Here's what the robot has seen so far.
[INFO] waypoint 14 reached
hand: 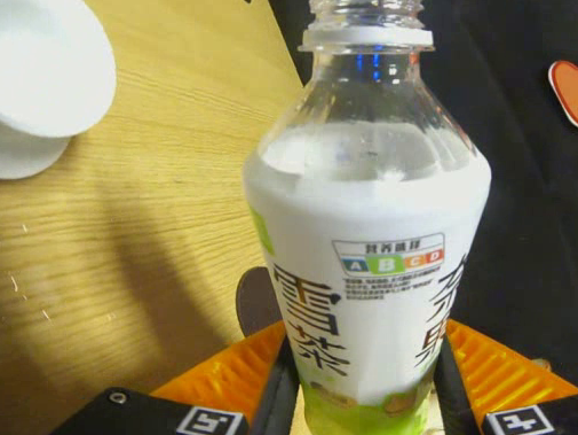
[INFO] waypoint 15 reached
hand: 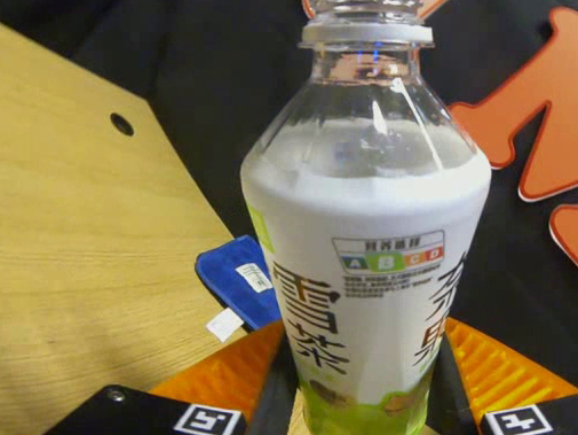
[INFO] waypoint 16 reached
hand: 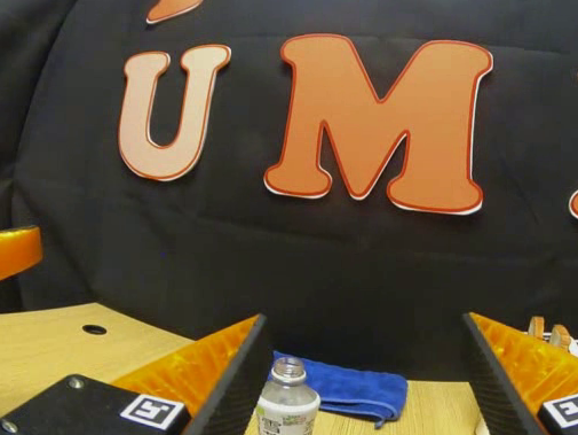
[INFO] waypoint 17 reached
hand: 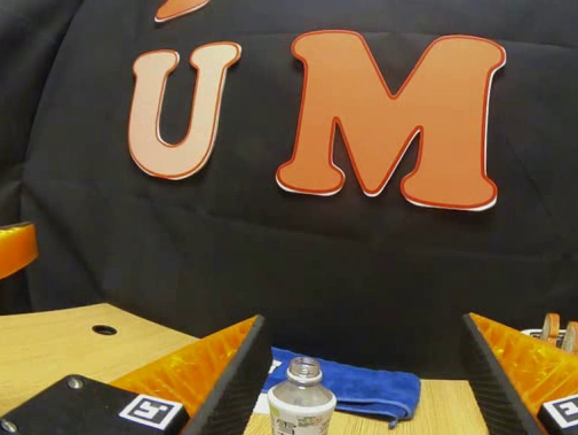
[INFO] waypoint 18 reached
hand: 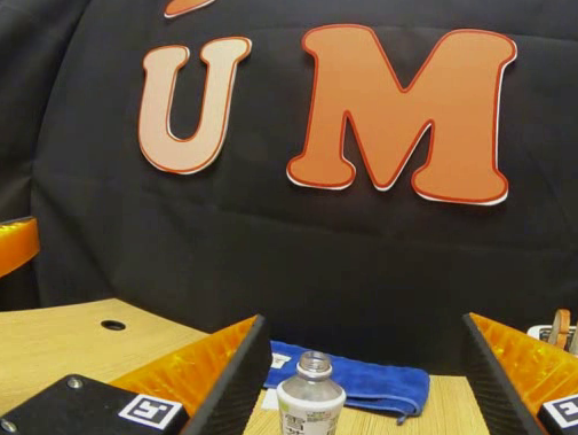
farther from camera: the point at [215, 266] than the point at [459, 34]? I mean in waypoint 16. yes
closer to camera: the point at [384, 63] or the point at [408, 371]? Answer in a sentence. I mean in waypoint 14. The point at [384, 63] is closest.
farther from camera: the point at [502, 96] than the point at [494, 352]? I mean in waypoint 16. yes
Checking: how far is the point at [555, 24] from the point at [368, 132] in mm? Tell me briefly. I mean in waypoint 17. ~352 mm
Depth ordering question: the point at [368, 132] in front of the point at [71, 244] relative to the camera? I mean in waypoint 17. yes
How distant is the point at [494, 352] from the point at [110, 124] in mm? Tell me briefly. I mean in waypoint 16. Looks like 761 mm.
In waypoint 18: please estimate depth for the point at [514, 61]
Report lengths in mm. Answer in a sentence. The camera is 393 mm from the point at [514, 61].
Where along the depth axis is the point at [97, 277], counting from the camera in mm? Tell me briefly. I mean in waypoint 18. 777 mm, roughly.
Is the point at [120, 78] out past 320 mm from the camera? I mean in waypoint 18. yes
